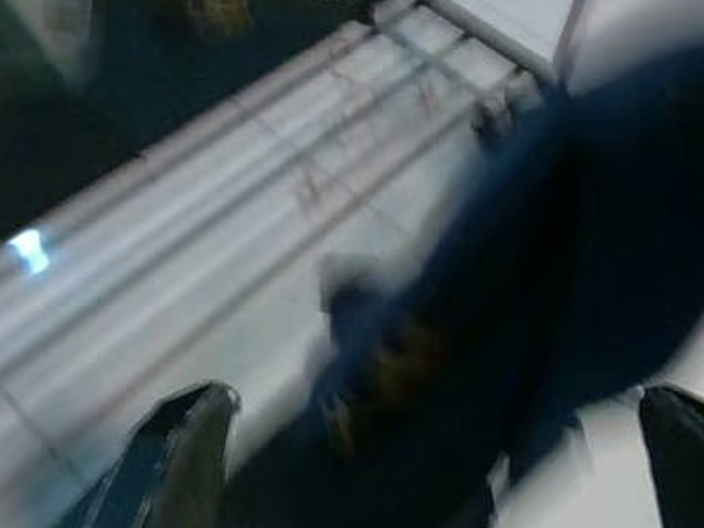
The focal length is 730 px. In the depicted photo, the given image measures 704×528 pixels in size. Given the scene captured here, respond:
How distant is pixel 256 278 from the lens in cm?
104.1

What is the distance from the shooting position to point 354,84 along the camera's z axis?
1277mm

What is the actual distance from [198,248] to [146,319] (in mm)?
133

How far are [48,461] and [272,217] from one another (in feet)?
1.499

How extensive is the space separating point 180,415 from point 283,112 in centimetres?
116.1

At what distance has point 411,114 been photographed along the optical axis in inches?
49.27

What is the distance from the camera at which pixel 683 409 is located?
0.323ft

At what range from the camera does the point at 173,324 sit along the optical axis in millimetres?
992

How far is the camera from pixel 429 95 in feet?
4.188

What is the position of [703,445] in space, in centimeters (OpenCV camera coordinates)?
(4.6, 2.4, 9.0)

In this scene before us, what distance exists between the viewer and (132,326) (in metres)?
0.986

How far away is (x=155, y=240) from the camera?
3.465ft

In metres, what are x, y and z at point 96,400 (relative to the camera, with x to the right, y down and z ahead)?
(-0.322, 0.174, 0.921)

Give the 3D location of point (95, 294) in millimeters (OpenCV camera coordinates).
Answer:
(-350, 42, 996)

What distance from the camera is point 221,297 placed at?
3.347 ft
